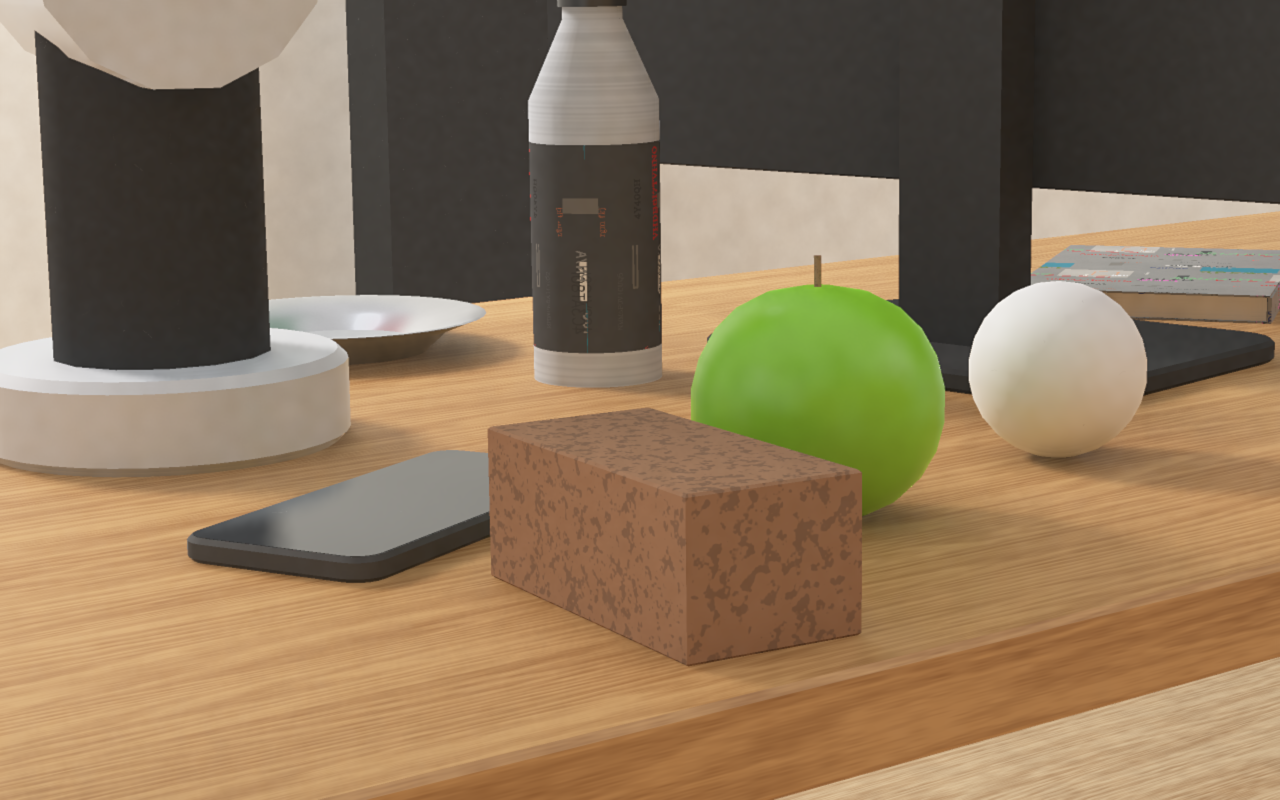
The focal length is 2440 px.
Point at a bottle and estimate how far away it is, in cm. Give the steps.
Pixel: (595, 206)
Edges: (530, 194), (659, 192)
Size in pixels = √((659 − 530)² + (194 − 192)²) = 129 px
Real size ≈ 5.6 cm
Depth = focal length × real size / size in pixels = 2440 × 5.6 / 129 = 105.9 cm
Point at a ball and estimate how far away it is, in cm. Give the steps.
Pixel: (1058, 369)
Edges: (969, 369), (1146, 369)
Size in pixels = 1146 − 969 = 177 px
Real size ≈ 6.3 cm
Depth = focal length × real size / size in pixels = 2440 × 6.3 / 177 = 86.8 cm
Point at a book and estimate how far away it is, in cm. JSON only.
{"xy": [1175, 281], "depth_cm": 125.9}
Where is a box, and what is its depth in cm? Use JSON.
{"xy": [677, 532], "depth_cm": 63.6}
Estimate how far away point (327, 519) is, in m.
0.778
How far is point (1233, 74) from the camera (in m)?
1.009
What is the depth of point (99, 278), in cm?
90.1
